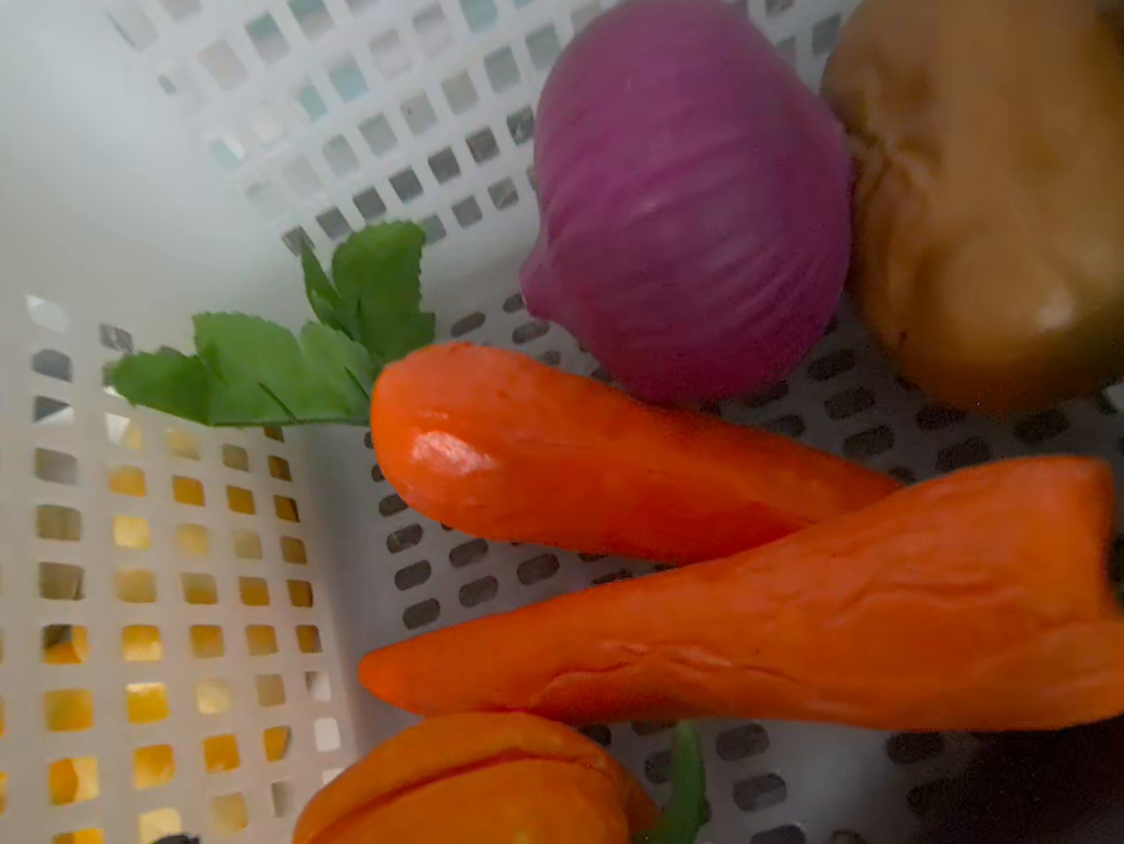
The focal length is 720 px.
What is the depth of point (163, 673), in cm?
13.4
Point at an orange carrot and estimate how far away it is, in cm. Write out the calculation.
Location: (530, 456)
Endpoints: (600, 552), (646, 405)
Size in pixels = √((646 − 600)² + (552 − 405)²) = 154 px
Actual size ≈ 2.9 cm
Distance = focal length × actual size / size in pixels = 720 × 2.9 / 154 = 13.6 cm
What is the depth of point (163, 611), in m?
0.139
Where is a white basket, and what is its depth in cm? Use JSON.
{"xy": [236, 57], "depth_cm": 14.9}
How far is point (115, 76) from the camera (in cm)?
14.5
